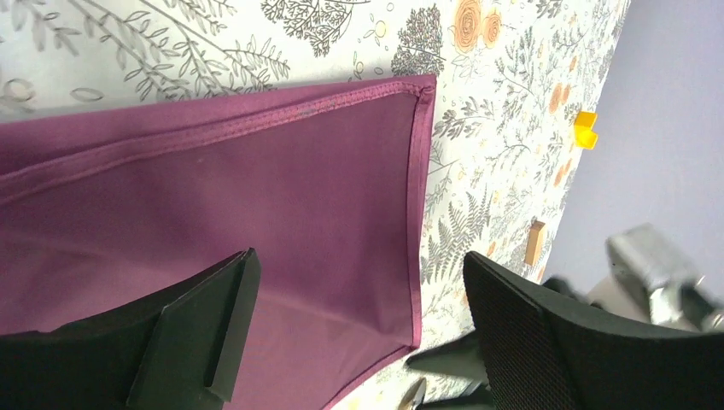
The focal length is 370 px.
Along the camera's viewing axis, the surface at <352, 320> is 284 mm out.
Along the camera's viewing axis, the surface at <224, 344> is 111 mm out.
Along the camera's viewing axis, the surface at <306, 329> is 245 mm out.
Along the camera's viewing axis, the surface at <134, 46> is 126 mm out.
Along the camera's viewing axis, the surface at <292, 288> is 222 mm out.
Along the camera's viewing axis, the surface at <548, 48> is 400 mm out.
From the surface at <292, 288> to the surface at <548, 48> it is 378 mm.
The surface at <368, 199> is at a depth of 243 mm.
